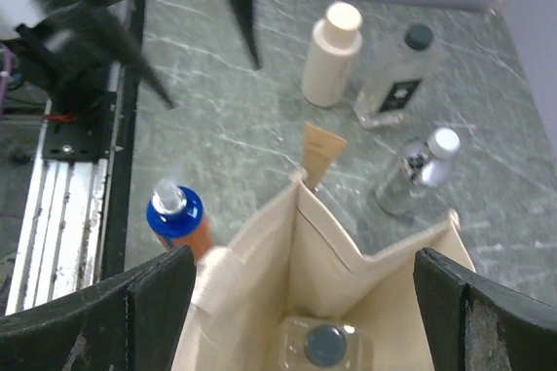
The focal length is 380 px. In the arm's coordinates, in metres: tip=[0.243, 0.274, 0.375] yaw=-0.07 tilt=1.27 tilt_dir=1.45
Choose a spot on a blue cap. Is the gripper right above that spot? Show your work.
Blue cap: pixel (325, 341)
Spot straight below the gripper: (267, 321)
Offset right in the picture ≈ 0.044 m
Offset up in the picture ≈ -0.024 m
Picture right, in the arm's axes = (cos(yaw), sin(yaw)) = (cos(-0.07), sin(-0.07)) = (0.998, -0.070)
Picture up, in the arm's axes = (-sin(yaw), cos(yaw)) = (0.070, 0.998)
Move = offset right * picture right + offset up * picture up = 0.044 * (0.998, -0.070) + (-0.024) * (0.070, 0.998) = (0.042, -0.027) m
Target = tip + move = (0.243, 0.274) + (0.042, -0.027) = (0.285, 0.247) m
Distance to move = sqrt(0.042^2 + (-0.027)^2) = 0.050 m
Lined up (within 0.02 m)? 0.050 >= 0.02, so no
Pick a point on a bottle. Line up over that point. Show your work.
Bottle: pixel (336, 37)
Spot straight below the gripper: (267, 321)
Offset right in the picture ≈ 0.067 m
Offset up in the picture ≈ 0.359 m
Picture right, in the arm's axes = (cos(yaw), sin(yaw)) = (cos(-0.07), sin(-0.07)) = (0.998, -0.070)
Picture up, in the arm's axes = (-sin(yaw), cos(yaw)) = (0.070, 0.998)
Move = offset right * picture right + offset up * picture up = 0.067 * (0.998, -0.070) + 0.359 * (0.070, 0.998) = (0.092, 0.354) m
Target = tip + move = (0.243, 0.274) + (0.092, 0.354) = (0.335, 0.628) m
Distance to move = sqrt(0.092^2 + 0.354^2) = 0.366 m
Lined up to begin with (within 0.02 m)? 0.366 >= 0.02, so no
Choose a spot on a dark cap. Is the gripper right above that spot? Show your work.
Dark cap: pixel (419, 37)
Spot straight below the gripper: (267, 321)
Offset right in the picture ≈ 0.162 m
Offset up in the picture ≈ 0.335 m
Picture right, in the arm's axes = (cos(yaw), sin(yaw)) = (cos(-0.07), sin(-0.07)) = (0.998, -0.070)
Picture up, in the arm's axes = (-sin(yaw), cos(yaw)) = (0.070, 0.998)
Move = offset right * picture right + offset up * picture up = 0.162 * (0.998, -0.070) + 0.335 * (0.070, 0.998) = (0.185, 0.323) m
Target = tip + move = (0.243, 0.274) + (0.185, 0.323) = (0.428, 0.597) m
Distance to move = sqrt(0.185^2 + 0.323^2) = 0.372 m
Lined up (within 0.02 m)? 0.372 >= 0.02, so no
